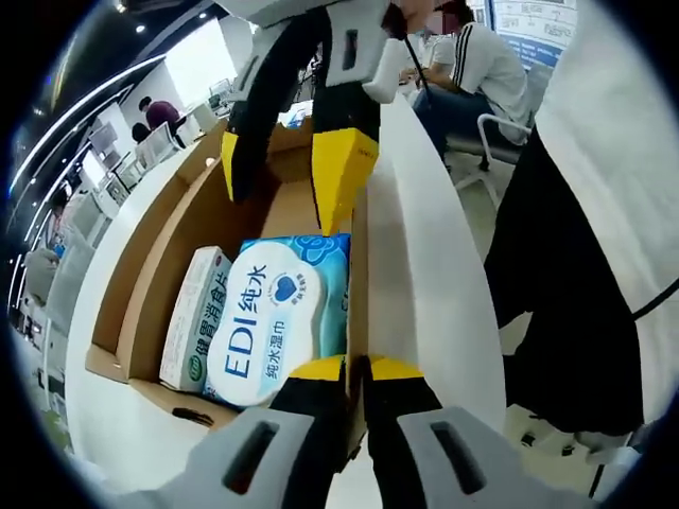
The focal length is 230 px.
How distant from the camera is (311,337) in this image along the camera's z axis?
117 millimetres

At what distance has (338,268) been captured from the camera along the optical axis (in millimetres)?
149

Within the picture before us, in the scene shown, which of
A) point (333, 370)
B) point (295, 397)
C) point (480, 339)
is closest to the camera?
point (295, 397)

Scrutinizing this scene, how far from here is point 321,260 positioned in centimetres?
15.3

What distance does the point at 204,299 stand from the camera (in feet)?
0.462

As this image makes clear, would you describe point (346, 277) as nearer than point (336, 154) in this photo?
No

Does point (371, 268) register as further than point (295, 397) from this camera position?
Yes

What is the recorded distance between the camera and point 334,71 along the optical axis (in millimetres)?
72

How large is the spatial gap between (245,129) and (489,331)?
23.2cm

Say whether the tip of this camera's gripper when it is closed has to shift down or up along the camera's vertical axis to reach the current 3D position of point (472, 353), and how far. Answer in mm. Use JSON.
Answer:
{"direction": "down", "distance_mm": 23}

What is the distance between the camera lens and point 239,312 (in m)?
0.129

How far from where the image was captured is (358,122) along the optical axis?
0.076 meters

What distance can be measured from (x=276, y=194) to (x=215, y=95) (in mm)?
4533

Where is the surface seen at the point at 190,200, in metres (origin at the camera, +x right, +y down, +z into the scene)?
(-0.150, -0.055, 0.165)

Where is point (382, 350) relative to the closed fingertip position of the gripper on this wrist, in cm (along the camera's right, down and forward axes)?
(2.7, 2.0, 4.0)

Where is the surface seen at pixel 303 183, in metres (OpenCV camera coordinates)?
(-0.065, -0.104, 0.289)

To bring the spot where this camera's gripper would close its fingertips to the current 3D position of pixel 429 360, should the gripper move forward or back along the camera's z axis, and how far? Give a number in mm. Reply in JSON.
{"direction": "forward", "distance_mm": 30}

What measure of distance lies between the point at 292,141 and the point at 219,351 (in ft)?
0.791

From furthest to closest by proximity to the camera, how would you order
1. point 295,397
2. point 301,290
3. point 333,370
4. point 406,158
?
point 406,158 > point 301,290 > point 333,370 > point 295,397

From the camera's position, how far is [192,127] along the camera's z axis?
9.351 ft

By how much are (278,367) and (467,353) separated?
13.8cm

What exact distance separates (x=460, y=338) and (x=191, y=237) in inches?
9.67

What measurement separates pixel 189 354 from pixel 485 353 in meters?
0.222

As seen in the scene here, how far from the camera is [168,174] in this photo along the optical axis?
530mm

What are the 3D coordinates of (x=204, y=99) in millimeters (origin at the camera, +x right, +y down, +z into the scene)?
(-2890, -3166, 2827)

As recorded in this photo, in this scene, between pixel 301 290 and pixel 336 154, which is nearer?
pixel 336 154

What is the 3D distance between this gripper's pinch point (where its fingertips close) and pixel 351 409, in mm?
45
